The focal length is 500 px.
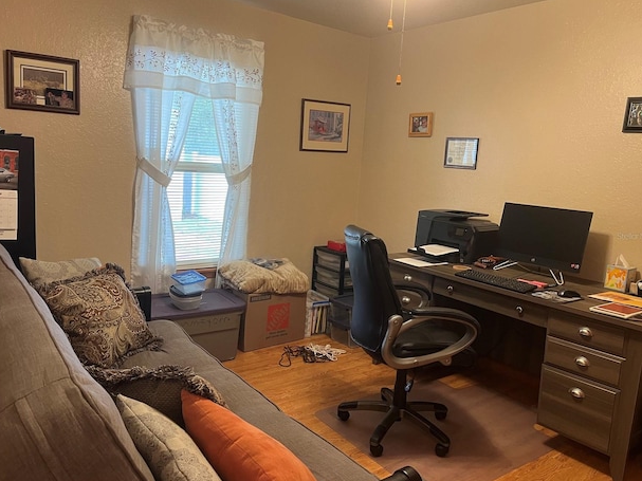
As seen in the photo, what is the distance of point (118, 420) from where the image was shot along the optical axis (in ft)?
3.10

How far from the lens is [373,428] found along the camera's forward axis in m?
2.67

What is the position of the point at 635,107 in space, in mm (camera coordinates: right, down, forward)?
(1713, -727, 2735)

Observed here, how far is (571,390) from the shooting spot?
2433 millimetres

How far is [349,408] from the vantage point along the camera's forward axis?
8.89 ft

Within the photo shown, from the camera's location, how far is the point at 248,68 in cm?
362

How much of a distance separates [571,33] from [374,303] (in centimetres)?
206

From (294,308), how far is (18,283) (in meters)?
2.36

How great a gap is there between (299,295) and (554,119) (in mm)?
2078

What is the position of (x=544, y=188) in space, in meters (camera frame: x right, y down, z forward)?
(1.41, -0.33, 3.17)

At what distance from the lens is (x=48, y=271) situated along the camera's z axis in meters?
2.24

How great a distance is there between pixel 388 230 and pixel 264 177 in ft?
3.74

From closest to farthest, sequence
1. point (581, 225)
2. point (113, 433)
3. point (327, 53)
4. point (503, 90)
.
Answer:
point (113, 433), point (581, 225), point (503, 90), point (327, 53)

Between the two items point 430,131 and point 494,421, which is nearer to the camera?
point 494,421

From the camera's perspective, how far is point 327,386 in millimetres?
3111

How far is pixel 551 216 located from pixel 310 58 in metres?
2.19

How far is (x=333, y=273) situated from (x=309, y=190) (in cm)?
72

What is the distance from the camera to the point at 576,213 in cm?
283

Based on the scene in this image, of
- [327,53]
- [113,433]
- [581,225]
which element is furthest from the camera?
[327,53]

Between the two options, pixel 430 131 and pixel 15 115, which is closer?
pixel 15 115

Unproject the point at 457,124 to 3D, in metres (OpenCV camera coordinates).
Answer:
(0.99, -0.85, 3.65)

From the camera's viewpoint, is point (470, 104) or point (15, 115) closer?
point (15, 115)

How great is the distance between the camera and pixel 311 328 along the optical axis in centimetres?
393
